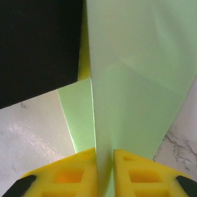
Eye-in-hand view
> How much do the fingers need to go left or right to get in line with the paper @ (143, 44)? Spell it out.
Right by twenty millimetres.
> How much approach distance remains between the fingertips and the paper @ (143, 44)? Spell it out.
Thirty-four millimetres.
